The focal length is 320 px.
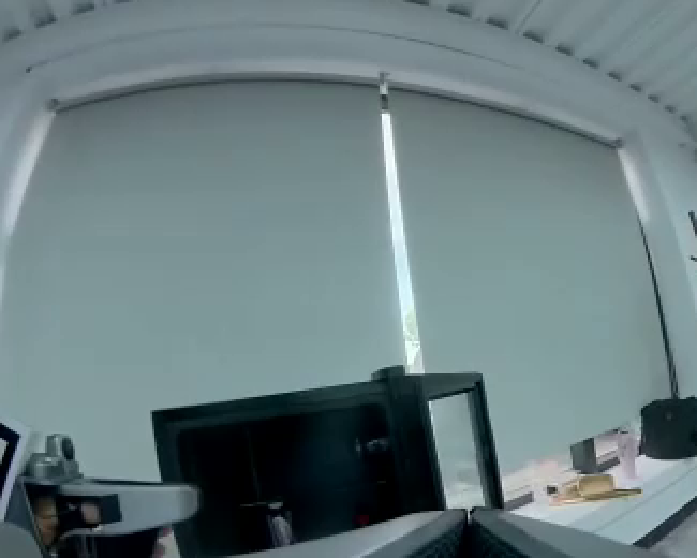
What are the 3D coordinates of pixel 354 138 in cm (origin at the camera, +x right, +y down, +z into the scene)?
(0.5, -64.8, 153.8)

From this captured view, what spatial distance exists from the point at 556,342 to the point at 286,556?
1.569 m

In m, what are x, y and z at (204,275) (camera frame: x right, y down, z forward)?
(-0.539, -0.023, 1.280)

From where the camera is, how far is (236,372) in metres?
1.173

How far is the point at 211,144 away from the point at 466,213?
1166 millimetres

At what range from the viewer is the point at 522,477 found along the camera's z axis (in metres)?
1.103

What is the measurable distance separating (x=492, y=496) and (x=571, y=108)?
88.47 inches

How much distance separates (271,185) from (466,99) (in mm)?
1155

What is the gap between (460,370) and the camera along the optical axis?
120.7 cm

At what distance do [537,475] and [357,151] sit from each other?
170.6 cm

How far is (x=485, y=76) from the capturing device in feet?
5.326

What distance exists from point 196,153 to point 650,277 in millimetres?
2591

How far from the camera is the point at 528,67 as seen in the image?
1580mm

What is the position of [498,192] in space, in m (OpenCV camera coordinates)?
(0.718, -0.466, 1.524)

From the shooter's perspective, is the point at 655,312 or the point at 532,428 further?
the point at 655,312

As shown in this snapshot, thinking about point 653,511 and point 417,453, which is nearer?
point 417,453

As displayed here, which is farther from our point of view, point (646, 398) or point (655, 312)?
point (655, 312)

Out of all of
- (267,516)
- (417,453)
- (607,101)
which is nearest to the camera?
(417,453)

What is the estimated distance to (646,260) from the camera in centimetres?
153.8

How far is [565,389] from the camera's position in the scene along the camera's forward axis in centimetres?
120.8

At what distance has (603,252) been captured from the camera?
149.9 centimetres

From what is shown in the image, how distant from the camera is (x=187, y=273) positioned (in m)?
1.279

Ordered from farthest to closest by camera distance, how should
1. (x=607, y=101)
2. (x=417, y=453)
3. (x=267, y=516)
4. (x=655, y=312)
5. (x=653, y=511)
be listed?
(x=607, y=101) > (x=655, y=312) > (x=653, y=511) > (x=267, y=516) > (x=417, y=453)
